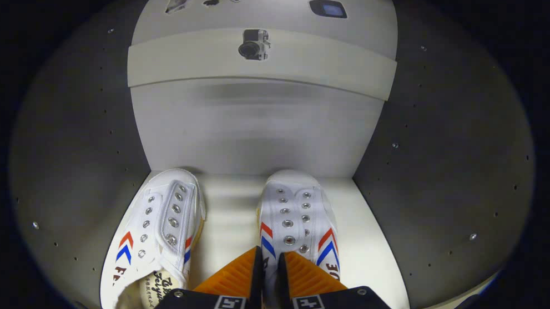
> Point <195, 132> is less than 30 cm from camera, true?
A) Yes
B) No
A
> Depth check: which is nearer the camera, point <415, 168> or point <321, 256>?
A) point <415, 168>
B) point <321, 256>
B
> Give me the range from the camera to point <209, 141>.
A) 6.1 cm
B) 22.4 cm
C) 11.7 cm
B
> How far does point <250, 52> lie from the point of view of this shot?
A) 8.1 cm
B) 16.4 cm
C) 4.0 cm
B
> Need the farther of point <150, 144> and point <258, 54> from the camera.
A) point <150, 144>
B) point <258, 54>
A
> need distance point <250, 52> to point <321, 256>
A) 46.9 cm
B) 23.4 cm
B
